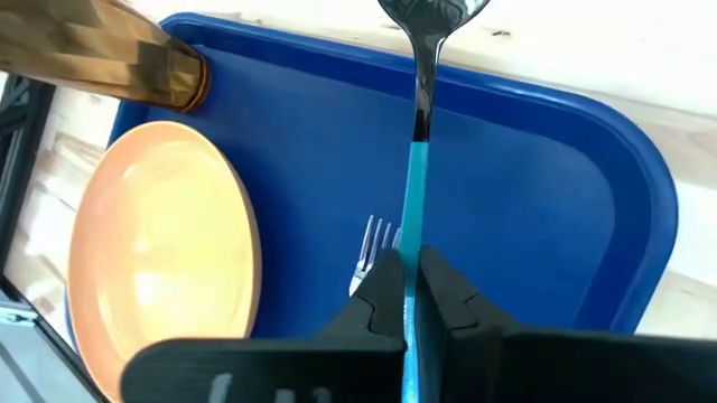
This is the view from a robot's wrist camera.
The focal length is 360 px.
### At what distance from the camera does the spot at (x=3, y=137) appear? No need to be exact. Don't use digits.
Four hundred seventy-three millimetres.

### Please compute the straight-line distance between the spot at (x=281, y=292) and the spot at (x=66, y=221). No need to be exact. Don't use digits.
Three hundred forty-five millimetres.

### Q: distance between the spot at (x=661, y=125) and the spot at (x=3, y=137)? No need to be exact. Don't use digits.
Six hundred eighty-eight millimetres.

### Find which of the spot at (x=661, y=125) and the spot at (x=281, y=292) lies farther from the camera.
The spot at (x=281, y=292).

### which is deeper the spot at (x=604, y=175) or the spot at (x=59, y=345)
The spot at (x=59, y=345).

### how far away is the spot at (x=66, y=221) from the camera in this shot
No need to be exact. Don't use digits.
Four hundred fifty-three millimetres.

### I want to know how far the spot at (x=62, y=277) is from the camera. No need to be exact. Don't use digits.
Four hundred fifty-two millimetres.

